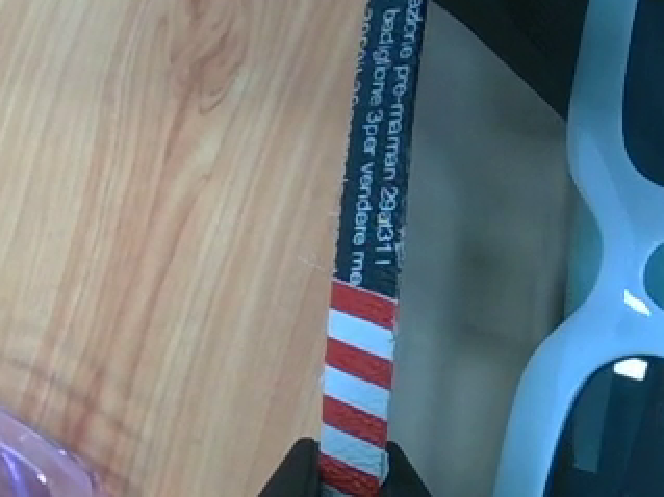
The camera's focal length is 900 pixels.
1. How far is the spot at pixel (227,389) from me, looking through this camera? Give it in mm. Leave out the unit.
234
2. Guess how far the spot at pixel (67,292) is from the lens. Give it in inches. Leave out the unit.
10.5
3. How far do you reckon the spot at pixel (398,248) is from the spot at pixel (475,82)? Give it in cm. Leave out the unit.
4.2
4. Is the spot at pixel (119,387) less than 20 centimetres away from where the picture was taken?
no
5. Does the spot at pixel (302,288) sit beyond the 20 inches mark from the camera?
no
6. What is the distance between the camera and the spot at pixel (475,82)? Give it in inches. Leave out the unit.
6.0
